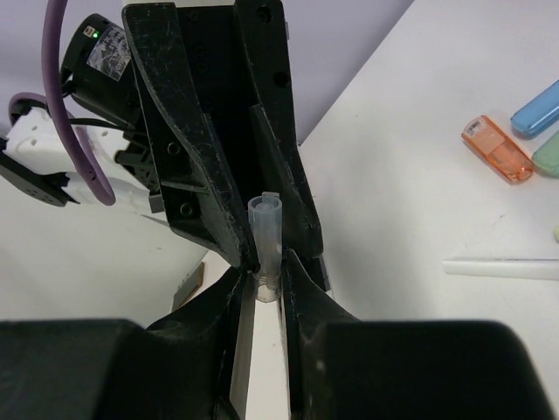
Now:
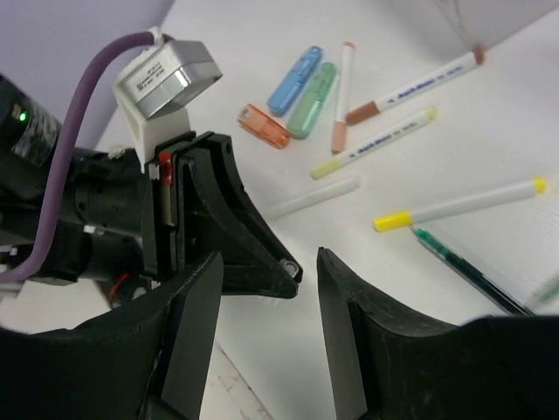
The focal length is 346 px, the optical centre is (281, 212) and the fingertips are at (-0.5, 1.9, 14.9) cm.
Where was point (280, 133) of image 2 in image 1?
[520, 163]
